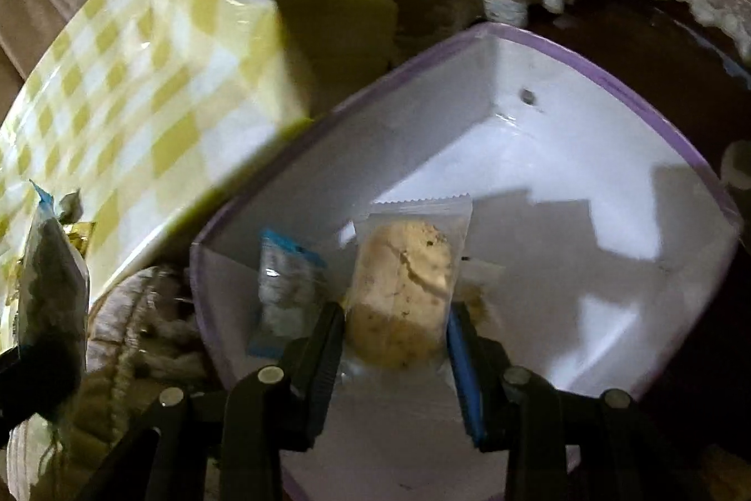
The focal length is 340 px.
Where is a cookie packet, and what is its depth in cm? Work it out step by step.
Location: (407, 290)
Edges: (354, 269), (454, 289)
Size in the image = √((454 - 354)² + (289 - 269)²) = 102 px
Physical size ≈ 3.8 cm
Depth = focal length · physical size / size in the image = 340 · 3.8 / 102 = 12.7 cm
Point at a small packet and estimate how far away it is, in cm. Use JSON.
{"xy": [285, 290], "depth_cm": 24.2}
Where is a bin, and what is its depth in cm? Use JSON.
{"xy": [546, 190], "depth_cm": 28.4}
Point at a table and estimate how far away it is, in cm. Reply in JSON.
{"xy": [129, 112], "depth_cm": 31.2}
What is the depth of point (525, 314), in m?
0.25
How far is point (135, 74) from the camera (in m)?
0.36
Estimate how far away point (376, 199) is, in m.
0.33
